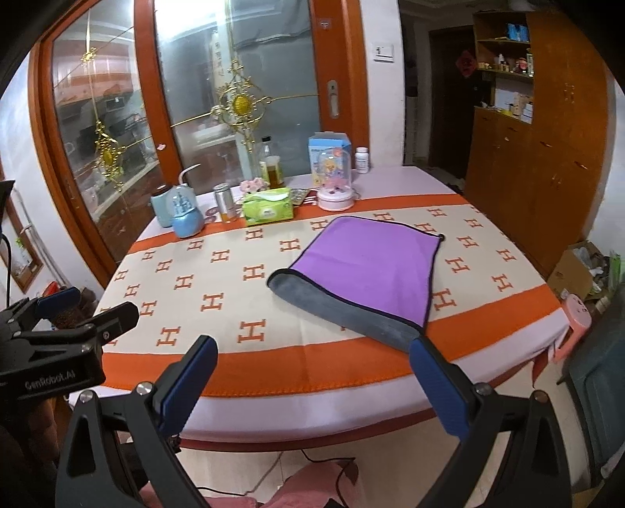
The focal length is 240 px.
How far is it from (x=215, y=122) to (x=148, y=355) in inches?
33.87

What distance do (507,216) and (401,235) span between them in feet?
6.178

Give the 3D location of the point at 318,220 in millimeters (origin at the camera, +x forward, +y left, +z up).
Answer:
(642, -14, 129)

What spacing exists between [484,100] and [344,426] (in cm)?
296.6

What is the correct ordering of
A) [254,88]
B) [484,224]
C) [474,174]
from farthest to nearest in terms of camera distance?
1. [474,174]
2. [254,88]
3. [484,224]

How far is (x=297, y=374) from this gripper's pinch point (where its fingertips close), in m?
0.236

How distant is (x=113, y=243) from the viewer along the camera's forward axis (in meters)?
1.056

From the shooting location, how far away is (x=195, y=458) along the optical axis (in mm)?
743

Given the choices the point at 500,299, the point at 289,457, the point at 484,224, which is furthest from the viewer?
the point at 289,457

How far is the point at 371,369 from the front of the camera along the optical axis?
32.5 cm

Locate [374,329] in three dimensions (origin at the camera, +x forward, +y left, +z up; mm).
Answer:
(359, -96, -95)

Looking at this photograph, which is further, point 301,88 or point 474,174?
point 474,174

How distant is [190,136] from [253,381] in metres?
0.947

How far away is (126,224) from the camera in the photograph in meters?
1.002

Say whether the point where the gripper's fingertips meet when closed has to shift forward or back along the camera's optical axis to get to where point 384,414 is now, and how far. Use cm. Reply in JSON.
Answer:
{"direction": "forward", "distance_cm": 14.7}

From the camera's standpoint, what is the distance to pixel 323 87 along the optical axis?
73.0cm

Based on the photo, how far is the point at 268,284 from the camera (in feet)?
1.422

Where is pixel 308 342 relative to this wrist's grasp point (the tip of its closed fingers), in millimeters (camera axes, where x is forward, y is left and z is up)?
(242, 8, -82)

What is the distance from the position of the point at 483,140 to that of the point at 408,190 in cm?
181.1

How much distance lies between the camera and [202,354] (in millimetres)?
96

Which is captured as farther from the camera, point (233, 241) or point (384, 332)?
point (233, 241)

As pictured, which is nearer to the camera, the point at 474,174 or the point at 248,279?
the point at 248,279

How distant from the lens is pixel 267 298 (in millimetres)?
450

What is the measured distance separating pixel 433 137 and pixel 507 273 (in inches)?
131.40

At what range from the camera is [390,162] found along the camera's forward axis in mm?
960

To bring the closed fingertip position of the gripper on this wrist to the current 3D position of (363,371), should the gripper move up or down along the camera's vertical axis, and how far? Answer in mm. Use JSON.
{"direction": "down", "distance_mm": 114}

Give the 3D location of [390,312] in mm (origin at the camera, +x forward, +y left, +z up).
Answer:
(388, -131, -74)
